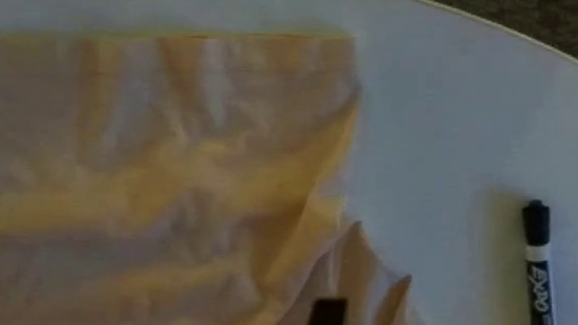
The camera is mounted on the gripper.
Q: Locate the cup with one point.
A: Not visible.
